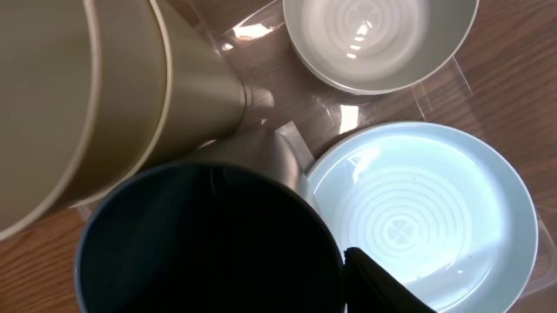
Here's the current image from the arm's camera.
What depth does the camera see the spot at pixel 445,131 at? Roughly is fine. 21cm
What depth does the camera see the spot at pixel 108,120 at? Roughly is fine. 7cm
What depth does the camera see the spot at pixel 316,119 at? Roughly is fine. 25cm
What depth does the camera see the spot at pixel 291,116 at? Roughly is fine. 26cm
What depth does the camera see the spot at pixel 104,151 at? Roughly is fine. 7cm
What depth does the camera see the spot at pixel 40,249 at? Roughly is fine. 30cm
